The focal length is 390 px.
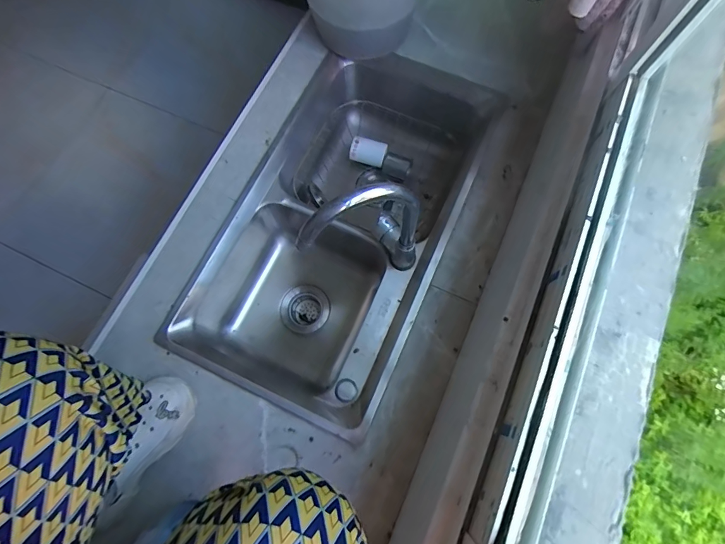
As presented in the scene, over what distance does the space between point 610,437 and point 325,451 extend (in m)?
0.408

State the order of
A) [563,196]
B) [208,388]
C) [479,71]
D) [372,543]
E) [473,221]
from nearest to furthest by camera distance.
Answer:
[563,196], [372,543], [208,388], [473,221], [479,71]

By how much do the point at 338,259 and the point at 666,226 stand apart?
64.7cm

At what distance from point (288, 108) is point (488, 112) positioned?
433 millimetres

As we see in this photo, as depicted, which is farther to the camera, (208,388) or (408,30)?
(408,30)

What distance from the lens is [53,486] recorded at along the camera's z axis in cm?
24.9

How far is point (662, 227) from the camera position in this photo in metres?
0.520

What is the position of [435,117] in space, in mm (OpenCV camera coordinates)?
(173, -368, 936)

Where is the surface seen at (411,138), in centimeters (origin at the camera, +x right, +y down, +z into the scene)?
(12.3, -33.8, 99.4)

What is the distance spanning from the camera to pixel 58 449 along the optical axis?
0.250m

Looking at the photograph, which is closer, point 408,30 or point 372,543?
point 372,543

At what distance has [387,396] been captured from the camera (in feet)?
2.188

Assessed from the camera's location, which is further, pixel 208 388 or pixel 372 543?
pixel 208 388

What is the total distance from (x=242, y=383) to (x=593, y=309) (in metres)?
0.541

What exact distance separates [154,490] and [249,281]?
0.423m

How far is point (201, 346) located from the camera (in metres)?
0.735

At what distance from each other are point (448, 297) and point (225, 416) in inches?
17.13

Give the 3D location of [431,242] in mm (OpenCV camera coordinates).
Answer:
(131, -56, 753)

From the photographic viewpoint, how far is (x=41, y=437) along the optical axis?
0.239m

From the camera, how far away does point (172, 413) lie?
1.968 feet

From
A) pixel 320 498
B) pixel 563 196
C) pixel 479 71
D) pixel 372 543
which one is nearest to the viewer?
pixel 320 498

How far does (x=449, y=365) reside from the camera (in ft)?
2.221

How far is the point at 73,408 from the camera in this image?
26.2 cm
